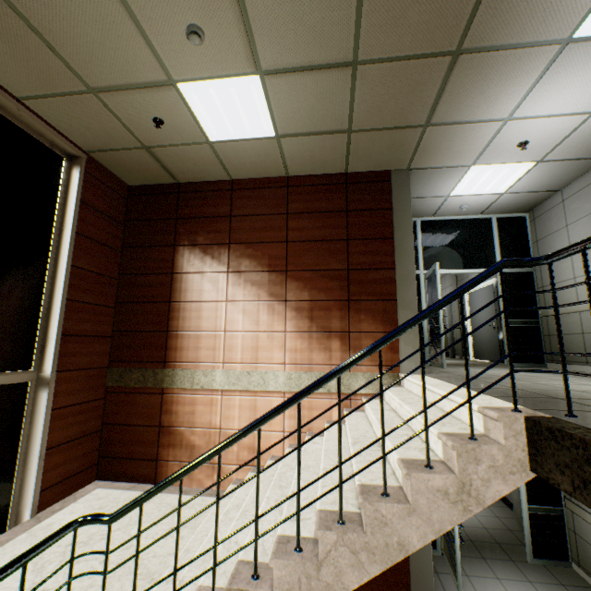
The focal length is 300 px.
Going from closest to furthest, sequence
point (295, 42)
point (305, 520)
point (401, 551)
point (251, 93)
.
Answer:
point (401, 551) → point (305, 520) → point (295, 42) → point (251, 93)

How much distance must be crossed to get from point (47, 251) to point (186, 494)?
156 inches

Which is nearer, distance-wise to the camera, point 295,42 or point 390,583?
point 295,42

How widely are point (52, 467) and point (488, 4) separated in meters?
7.02

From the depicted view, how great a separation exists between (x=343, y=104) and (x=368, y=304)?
2.72 m

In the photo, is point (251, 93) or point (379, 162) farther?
point (379, 162)

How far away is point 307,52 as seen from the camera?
117 inches

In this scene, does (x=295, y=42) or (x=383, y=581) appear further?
(x=383, y=581)

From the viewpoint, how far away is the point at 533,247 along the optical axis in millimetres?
6293

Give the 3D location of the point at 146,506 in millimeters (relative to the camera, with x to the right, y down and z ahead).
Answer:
(-1995, 2823, 3953)

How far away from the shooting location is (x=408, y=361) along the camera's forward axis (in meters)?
4.38

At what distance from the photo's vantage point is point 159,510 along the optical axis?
3.87 meters

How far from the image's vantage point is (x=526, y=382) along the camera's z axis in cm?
336

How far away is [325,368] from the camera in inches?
179

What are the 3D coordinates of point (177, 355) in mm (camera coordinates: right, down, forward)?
(-1939, 981, 4867)

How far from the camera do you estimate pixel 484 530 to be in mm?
6375

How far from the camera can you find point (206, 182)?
210 inches

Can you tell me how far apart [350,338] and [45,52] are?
4.86 metres

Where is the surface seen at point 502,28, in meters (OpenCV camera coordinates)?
(1.91, -2.46, 2.72)

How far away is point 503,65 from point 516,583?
762cm

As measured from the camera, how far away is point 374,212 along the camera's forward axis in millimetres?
4855

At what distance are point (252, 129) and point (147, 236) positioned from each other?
272 cm

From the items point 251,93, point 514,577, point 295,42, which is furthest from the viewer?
point 514,577
